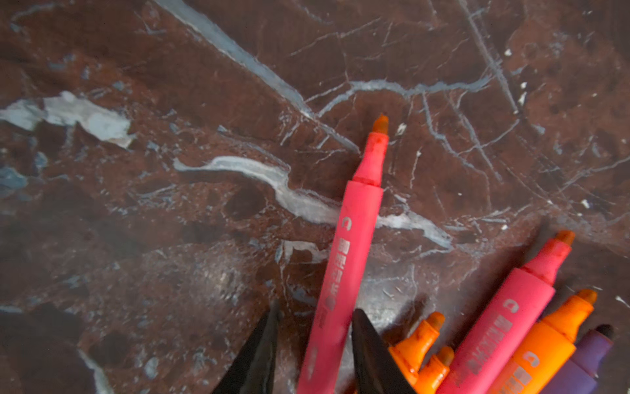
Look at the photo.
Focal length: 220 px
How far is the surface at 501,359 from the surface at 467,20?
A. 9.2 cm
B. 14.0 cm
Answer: B
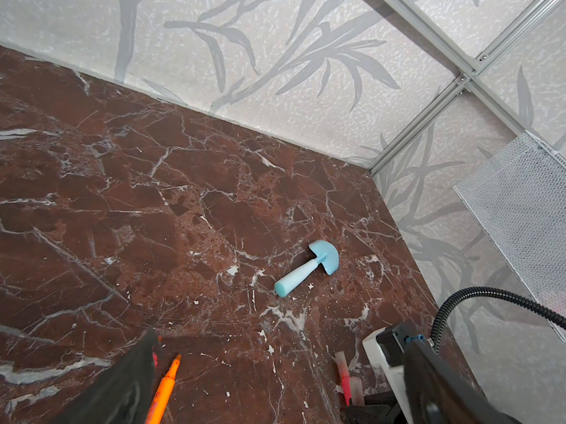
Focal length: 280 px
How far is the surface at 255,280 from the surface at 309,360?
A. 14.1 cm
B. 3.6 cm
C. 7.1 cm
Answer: A
